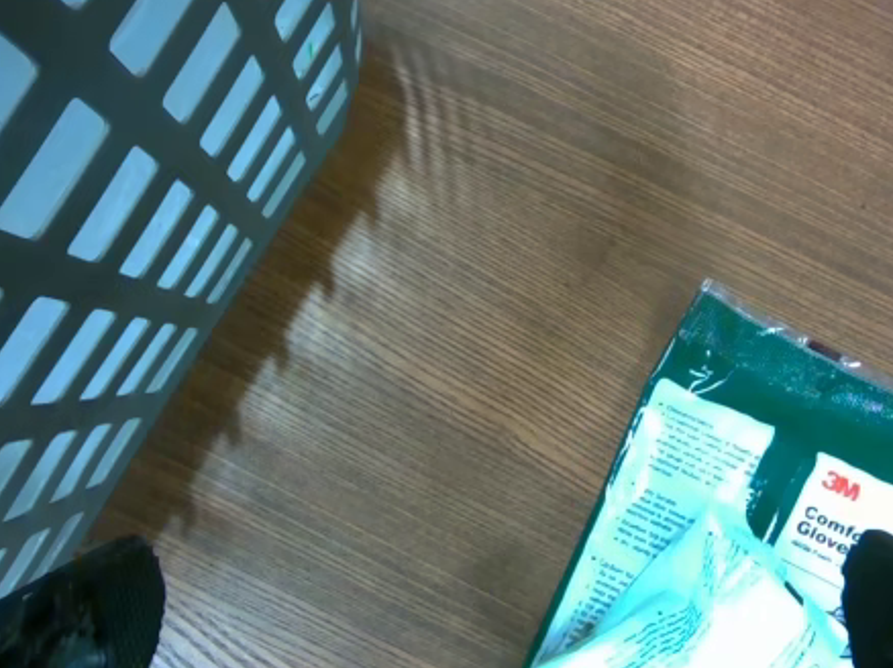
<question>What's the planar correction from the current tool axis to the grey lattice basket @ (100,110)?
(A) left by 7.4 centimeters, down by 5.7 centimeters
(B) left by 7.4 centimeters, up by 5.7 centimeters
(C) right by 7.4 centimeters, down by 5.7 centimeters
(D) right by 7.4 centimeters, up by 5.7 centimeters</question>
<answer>B</answer>
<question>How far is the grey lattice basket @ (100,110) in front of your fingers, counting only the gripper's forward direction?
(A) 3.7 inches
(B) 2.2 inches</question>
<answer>B</answer>
